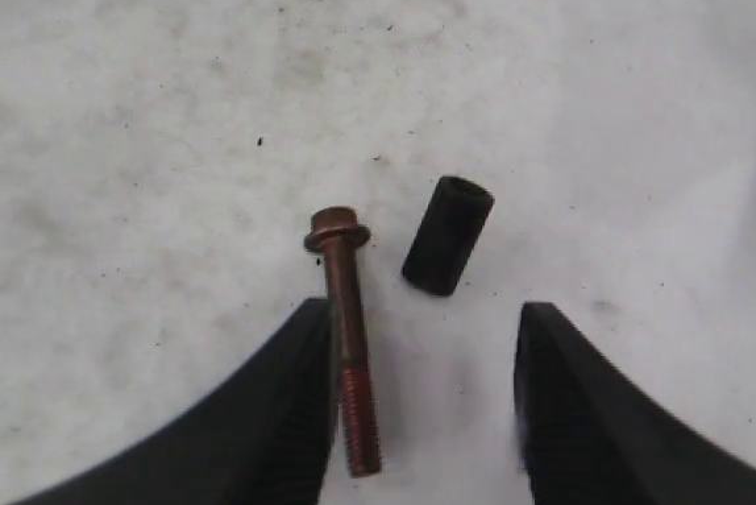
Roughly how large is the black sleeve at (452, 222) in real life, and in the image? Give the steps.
Actual size ≈ 3.8 cm
Endpoints: (422, 290), (471, 180)
Size in pixels = √((471 − 422)² + (290 − 180)²) = 120 px
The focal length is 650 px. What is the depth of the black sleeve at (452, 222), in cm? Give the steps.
Distance = focal length × actual size / size in pixels = 650 × 3.8 / 120 = 20.6 cm
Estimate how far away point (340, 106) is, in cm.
23.4
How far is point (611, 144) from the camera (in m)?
0.24
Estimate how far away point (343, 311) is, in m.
0.18
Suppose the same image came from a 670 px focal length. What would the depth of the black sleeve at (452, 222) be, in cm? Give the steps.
Distance = focal length × actual size / size in pixels = 670 × 3.8 / 120 = 21.2 cm
